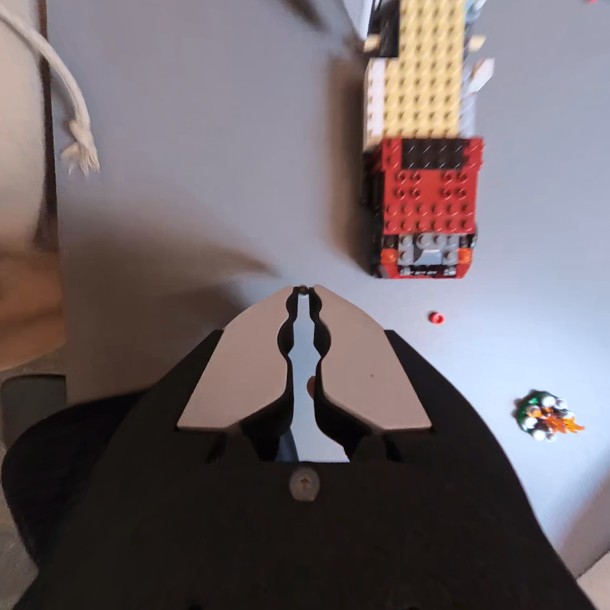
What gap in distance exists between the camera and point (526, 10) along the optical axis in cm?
14.7

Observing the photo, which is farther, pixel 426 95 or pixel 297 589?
pixel 426 95

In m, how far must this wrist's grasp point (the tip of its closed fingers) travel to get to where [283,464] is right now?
0.100

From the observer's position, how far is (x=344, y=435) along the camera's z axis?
0.233 feet

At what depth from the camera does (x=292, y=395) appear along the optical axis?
75 millimetres

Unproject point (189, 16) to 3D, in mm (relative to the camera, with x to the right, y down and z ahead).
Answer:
(-65, -163, 144)

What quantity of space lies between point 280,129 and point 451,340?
0.171m

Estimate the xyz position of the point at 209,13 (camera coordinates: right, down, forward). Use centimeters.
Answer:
(-5.4, -16.4, 14.4)

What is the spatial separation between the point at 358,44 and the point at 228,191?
112 millimetres

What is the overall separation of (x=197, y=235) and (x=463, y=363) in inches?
7.56

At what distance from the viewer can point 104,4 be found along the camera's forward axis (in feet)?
0.468

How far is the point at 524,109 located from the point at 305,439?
0.248 meters

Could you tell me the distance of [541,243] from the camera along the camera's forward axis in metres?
0.162

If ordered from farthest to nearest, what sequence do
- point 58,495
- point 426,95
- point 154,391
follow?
1. point 58,495
2. point 426,95
3. point 154,391

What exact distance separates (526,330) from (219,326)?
7.96 inches

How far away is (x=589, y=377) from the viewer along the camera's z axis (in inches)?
6.85

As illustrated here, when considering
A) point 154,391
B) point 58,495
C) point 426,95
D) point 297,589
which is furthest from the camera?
point 58,495

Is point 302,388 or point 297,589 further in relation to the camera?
point 302,388

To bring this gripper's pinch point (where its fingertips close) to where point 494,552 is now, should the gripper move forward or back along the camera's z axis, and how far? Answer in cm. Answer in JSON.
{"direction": "back", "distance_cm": 10.3}

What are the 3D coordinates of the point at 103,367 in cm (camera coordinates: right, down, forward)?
(-13.2, 4.1, 16.8)

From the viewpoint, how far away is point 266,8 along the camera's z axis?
145mm

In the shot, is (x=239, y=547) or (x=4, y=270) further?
(x=4, y=270)

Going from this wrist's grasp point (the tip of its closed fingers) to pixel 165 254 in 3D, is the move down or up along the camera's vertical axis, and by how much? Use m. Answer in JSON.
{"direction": "up", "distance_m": 0.023}

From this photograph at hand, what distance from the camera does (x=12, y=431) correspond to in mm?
256

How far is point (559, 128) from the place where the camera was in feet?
0.507

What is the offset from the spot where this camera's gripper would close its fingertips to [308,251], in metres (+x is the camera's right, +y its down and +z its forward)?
(0.003, -0.025, 0.017)

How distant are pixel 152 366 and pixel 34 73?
0.172m
